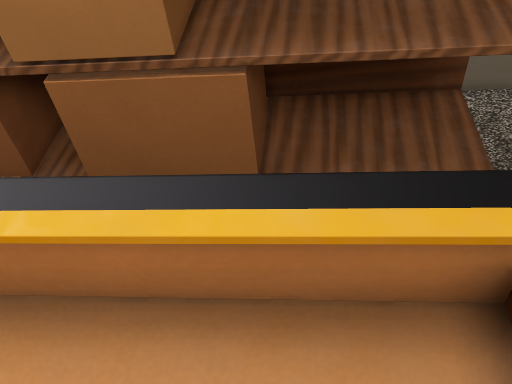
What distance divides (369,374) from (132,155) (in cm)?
97.0

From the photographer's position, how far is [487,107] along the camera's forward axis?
5.300 ft

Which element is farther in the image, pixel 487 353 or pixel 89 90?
pixel 89 90

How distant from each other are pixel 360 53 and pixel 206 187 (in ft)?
2.061

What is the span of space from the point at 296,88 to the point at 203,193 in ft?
3.449

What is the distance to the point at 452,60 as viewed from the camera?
1.314 m

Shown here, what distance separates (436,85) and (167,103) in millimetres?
806

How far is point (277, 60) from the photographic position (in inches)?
37.92

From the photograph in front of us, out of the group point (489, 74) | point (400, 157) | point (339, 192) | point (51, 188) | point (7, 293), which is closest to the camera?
point (7, 293)

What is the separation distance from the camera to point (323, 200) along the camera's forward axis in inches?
16.09

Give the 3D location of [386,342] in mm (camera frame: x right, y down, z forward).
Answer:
(86, 99, 309)

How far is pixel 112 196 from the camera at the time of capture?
1.431 ft

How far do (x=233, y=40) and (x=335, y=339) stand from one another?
0.824m

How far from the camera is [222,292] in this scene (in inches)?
13.18

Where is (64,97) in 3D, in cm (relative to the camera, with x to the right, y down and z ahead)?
(-42.9, -21.2, 105.2)

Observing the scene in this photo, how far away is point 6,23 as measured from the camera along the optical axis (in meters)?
0.948

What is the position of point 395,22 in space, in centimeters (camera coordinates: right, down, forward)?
(29.8, -36.2, 100.2)

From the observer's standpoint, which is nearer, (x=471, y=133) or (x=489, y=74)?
(x=471, y=133)

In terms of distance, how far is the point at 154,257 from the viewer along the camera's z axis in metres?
0.310

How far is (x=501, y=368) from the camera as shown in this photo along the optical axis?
0.290 meters

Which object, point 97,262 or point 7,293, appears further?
point 7,293

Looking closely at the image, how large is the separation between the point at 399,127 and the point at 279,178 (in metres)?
0.945

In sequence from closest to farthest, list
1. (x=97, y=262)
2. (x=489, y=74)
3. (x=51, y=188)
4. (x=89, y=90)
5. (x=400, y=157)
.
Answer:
(x=97, y=262), (x=51, y=188), (x=89, y=90), (x=400, y=157), (x=489, y=74)
